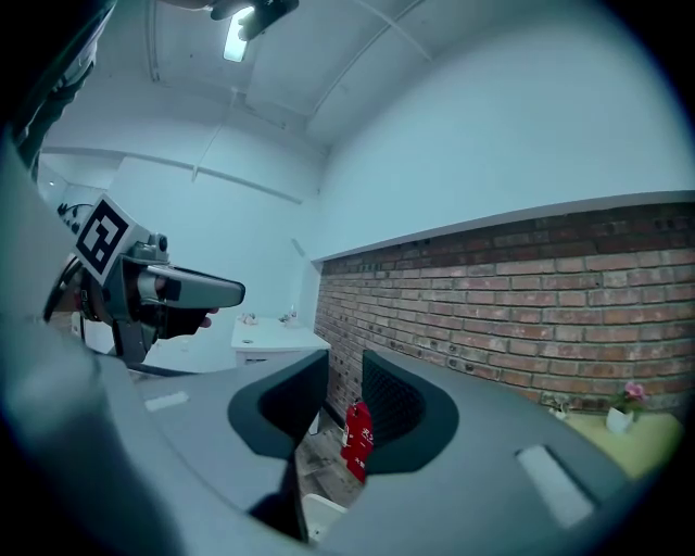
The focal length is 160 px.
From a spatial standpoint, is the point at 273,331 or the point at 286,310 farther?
the point at 286,310

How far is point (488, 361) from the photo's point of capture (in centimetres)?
47.3

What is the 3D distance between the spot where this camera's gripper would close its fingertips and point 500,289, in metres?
0.711

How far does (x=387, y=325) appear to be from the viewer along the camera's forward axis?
0.927m

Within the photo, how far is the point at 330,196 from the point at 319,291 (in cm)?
101.3

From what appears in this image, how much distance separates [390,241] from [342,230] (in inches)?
19.80

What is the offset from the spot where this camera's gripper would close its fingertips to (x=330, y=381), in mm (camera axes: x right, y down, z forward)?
(-150, 902, 1156)

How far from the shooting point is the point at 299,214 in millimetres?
1771

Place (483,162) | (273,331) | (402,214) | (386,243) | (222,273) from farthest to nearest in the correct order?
1. (222,273)
2. (273,331)
3. (386,243)
4. (402,214)
5. (483,162)

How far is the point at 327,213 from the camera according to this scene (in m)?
1.571

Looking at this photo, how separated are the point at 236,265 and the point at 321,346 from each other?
3.725 ft

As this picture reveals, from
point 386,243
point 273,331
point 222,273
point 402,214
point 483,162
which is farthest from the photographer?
point 222,273

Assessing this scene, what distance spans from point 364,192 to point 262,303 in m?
1.384

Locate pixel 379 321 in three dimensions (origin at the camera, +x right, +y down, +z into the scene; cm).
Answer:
(19.0, 31.2, 98.2)

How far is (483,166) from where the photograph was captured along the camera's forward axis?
47.1 centimetres

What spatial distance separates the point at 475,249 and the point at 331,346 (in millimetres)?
1263

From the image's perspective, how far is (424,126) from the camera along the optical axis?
72.9 centimetres

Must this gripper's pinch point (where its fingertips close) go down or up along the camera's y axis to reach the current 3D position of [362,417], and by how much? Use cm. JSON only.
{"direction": "down", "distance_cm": 68.2}

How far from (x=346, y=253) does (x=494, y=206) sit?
96.2 cm

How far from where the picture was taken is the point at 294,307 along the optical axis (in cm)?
167.4

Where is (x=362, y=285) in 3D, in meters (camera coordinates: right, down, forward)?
(0.097, 0.097, 1.186)

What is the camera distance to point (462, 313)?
0.609 meters

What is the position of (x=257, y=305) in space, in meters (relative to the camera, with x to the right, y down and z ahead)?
(-0.903, 0.339, 1.493)

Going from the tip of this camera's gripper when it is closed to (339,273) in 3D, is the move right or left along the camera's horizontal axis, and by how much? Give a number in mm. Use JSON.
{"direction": "left", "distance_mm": 79}

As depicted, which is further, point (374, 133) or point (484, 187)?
point (374, 133)

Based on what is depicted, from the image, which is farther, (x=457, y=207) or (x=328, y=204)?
(x=328, y=204)

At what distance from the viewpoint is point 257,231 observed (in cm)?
151.9
